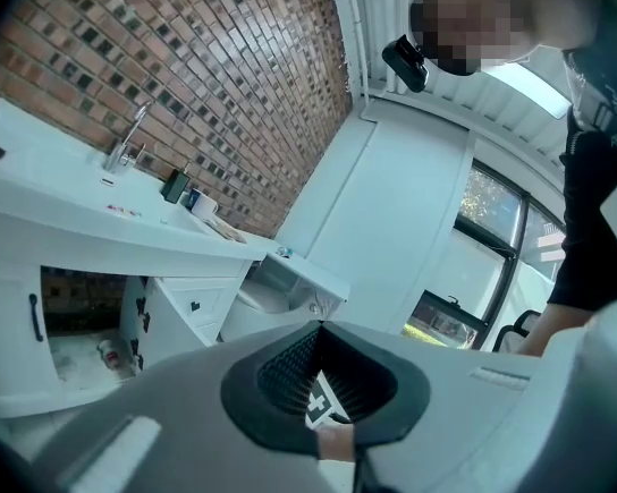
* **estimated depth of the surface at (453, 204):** 116.4 centimeters
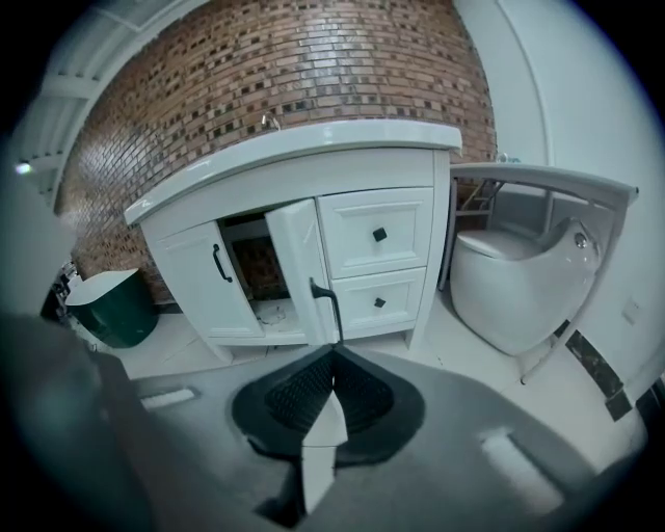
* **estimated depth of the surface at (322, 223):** 36.3 centimeters
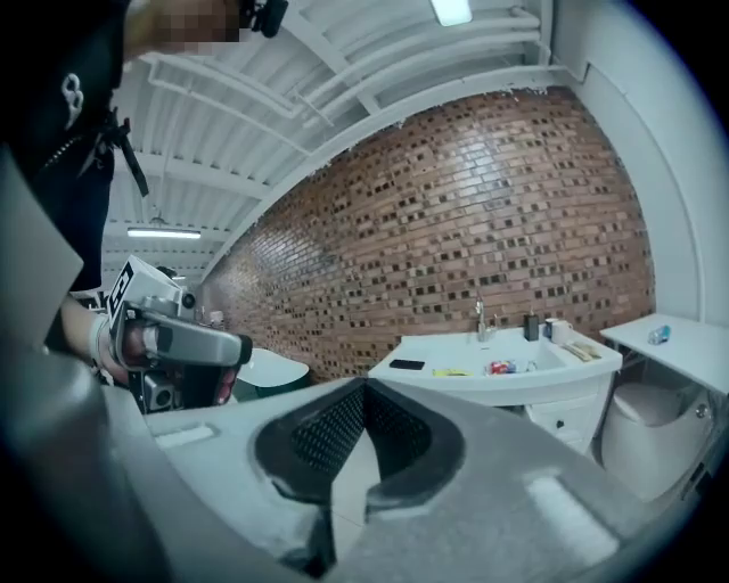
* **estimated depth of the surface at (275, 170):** 183.1 centimeters
